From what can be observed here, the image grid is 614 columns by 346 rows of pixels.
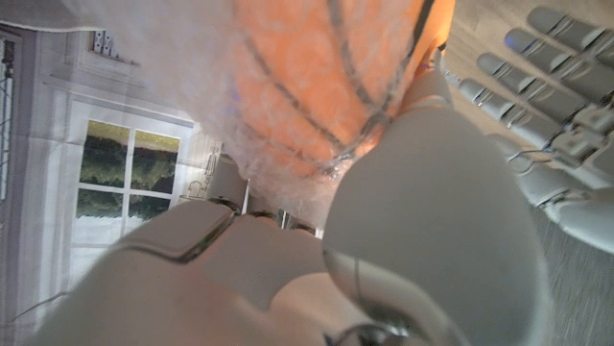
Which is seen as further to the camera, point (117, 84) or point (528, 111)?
point (117, 84)

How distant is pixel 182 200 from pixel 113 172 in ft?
0.454

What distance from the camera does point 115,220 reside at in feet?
1.522

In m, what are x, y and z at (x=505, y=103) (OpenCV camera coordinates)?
(0.182, -0.067, 0.200)

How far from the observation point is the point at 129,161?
0.453 m

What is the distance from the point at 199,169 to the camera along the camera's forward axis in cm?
49.9

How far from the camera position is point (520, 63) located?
0.200 m

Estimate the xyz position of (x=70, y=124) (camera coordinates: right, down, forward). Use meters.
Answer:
(-0.468, -0.101, 0.415)

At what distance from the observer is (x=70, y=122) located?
415 millimetres

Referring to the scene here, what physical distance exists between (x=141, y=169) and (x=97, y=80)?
0.571ft

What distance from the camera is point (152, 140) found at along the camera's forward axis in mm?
462

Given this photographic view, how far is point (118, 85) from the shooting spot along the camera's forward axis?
431 millimetres

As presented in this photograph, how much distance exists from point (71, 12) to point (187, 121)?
0.244 m

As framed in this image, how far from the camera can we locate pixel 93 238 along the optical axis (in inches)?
17.97

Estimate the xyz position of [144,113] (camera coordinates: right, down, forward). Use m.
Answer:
(-0.353, -0.130, 0.451)

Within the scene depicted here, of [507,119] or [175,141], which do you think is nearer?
[507,119]

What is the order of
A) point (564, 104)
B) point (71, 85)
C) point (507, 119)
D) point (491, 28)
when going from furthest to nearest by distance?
point (71, 85)
point (491, 28)
point (507, 119)
point (564, 104)

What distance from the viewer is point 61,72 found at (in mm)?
401

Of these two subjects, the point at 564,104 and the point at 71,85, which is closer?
the point at 564,104

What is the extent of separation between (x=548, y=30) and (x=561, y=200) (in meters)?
0.138

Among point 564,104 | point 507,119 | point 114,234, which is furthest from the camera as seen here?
point 114,234

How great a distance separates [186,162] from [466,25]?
54.4cm

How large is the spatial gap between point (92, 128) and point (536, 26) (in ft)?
2.237
